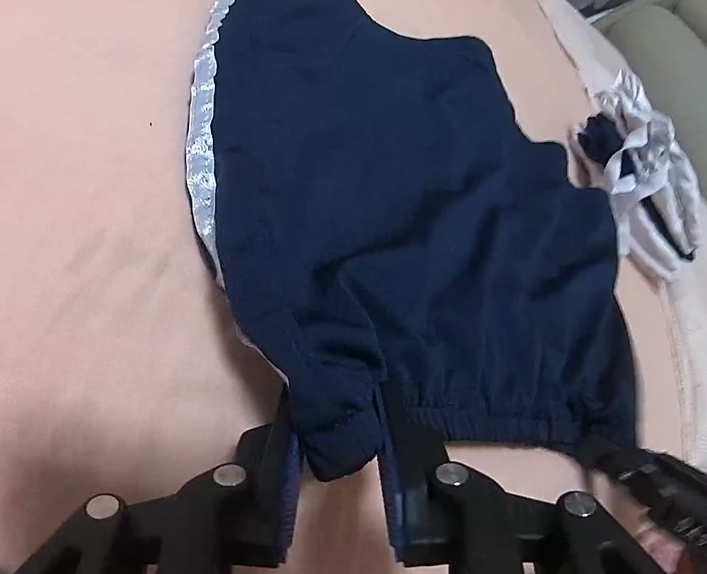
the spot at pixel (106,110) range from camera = 5.0 in
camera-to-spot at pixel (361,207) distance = 6.9 in
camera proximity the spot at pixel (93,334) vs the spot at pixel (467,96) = the spot at pixel (93,334)
